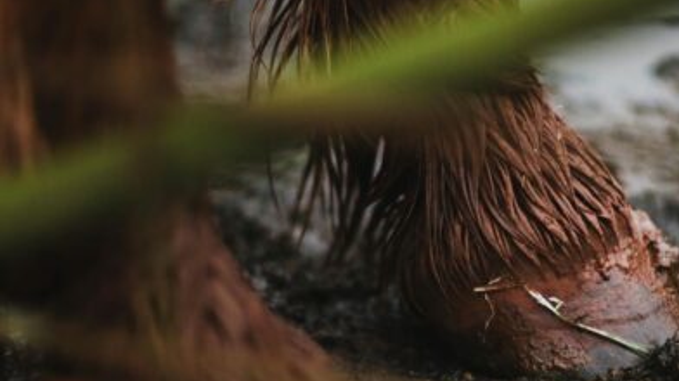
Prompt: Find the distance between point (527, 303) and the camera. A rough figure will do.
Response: 0.98 metres

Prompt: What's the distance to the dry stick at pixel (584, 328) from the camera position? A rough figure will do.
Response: 0.98 metres

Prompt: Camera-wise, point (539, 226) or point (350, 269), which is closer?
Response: point (539, 226)

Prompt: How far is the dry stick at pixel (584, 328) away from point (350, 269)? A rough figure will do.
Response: 0.20 metres

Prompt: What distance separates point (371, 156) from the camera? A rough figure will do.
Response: 1.01 metres

